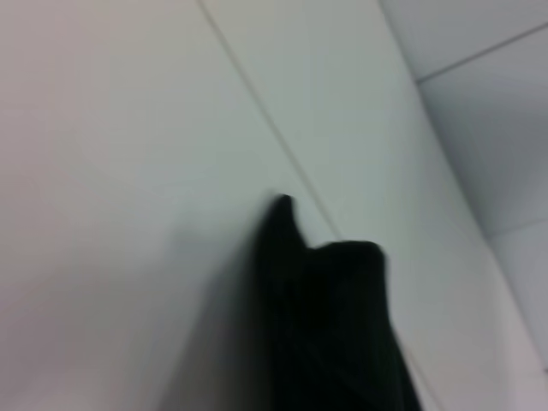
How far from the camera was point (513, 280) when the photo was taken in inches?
42.06

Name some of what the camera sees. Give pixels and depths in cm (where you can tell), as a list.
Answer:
- shirt (329,326)
- table (111,171): 21.9 cm

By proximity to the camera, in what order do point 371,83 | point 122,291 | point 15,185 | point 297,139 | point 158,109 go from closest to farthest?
1. point 15,185
2. point 122,291
3. point 158,109
4. point 297,139
5. point 371,83

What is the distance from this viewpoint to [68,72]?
0.708 ft

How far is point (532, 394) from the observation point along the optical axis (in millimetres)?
999

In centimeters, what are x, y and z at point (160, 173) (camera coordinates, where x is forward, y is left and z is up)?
(25.0, 5.1, 1.7)

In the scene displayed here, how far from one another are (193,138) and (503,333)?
2.740 ft

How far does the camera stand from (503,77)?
841 millimetres

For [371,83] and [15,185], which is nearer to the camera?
[15,185]

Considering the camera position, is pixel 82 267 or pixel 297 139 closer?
pixel 82 267

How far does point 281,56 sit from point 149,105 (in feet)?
0.645

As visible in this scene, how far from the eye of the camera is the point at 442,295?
2.126 ft

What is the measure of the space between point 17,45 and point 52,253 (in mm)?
80

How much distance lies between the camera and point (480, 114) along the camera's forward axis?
34.77 inches

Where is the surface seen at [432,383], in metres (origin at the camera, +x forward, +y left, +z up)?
(0.512, -0.160, -0.170)

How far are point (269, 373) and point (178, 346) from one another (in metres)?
0.064

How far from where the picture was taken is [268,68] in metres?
0.400

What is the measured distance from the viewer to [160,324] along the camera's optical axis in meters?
0.219
